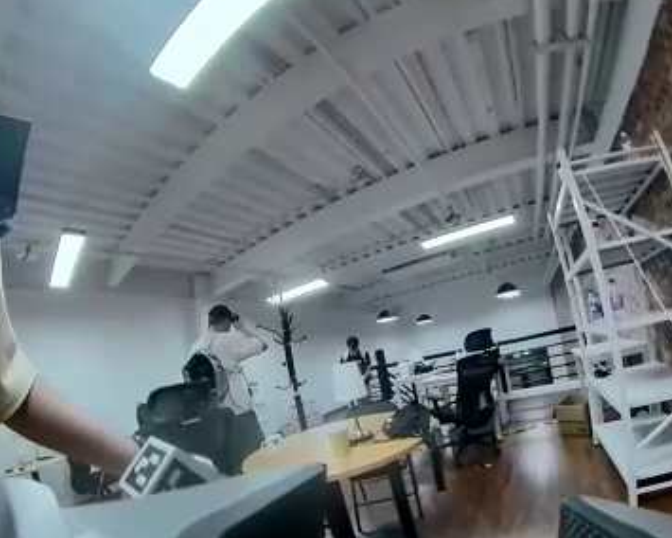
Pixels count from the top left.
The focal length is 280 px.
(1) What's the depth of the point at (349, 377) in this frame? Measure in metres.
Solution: about 1.292 m
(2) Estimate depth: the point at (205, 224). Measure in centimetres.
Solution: about 365.2 cm
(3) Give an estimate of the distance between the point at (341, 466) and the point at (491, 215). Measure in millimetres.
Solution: about 4275 mm
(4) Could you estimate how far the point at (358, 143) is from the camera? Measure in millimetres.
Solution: about 2686 mm
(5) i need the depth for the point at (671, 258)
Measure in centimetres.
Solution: about 96.4 cm
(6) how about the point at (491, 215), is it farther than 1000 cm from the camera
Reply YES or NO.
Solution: NO
